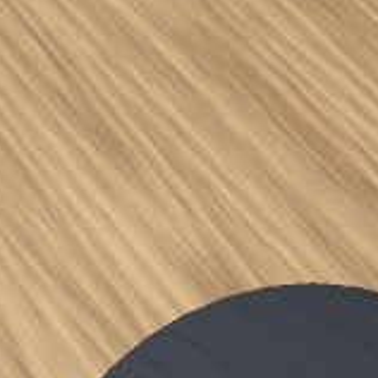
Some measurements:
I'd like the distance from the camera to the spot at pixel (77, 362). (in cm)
21.9 centimeters.
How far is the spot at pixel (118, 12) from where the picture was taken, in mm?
258 millimeters.
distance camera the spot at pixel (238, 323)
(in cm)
17.4 centimeters.
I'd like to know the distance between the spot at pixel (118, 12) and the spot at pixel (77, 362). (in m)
0.084 meters.
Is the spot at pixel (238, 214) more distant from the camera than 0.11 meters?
Yes.
